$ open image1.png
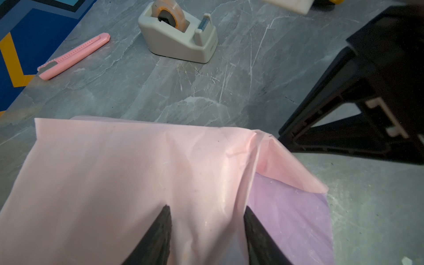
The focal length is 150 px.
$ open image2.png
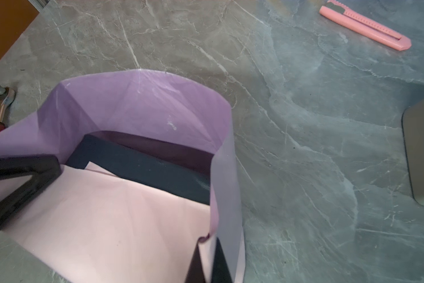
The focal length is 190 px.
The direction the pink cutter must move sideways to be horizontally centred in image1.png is right.
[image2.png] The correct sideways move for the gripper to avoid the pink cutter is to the left.
